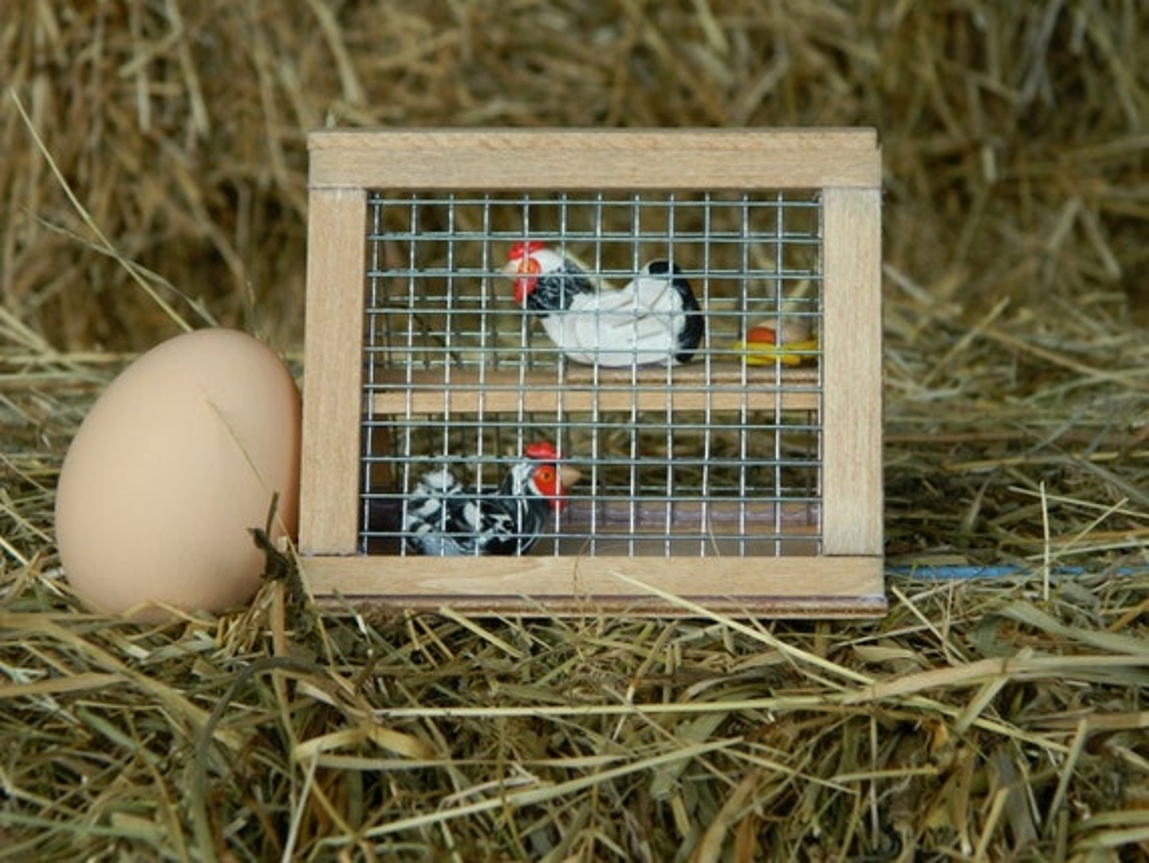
Width of the eggshell at x=180, y=478 please. -> 4.4 cm.
longest dimension the wooden base board at x=607, y=583 -> 10.6 cm.
how far the wooden base board at x=607, y=583 from the eggshell at x=180, y=478 -> 8.1 cm.
Is the wooden frame at x=601, y=170 more than 4 cm wide, edge to edge? Answer yes or no. -> Yes.
what length is the white toy chicken at x=607, y=313 -> 4.0 cm.
What's the depth of the eggshell at x=180, y=478 in this frame? -> 47.2 cm.
